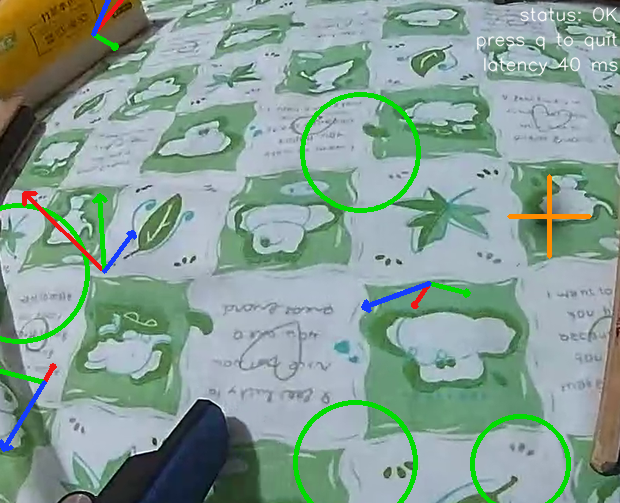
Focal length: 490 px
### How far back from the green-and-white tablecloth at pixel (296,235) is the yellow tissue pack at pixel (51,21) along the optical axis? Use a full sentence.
The distance from the camera to the yellow tissue pack at pixel (51,21) exceeds that to the green-and-white tablecloth at pixel (296,235) by 0.094 m.

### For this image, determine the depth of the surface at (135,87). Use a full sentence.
From the look of it, the surface at (135,87) is 0.247 m from the camera.

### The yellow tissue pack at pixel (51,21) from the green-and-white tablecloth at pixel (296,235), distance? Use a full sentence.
From the yellow tissue pack at pixel (51,21) to the green-and-white tablecloth at pixel (296,235) it is 0.230 m.

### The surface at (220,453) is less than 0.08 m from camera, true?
No

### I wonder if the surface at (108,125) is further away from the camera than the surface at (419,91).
Yes

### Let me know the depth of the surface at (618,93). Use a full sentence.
The image puts the surface at (618,93) at a depth of 0.172 m.

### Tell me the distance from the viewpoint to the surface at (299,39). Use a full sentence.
The camera is separated from the surface at (299,39) by 0.240 m.

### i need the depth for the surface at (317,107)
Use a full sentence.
The image puts the surface at (317,107) at a depth of 0.195 m.

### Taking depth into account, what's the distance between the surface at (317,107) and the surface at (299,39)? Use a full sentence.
The real-world distance between the surface at (317,107) and the surface at (299,39) is approximately 0.069 m.

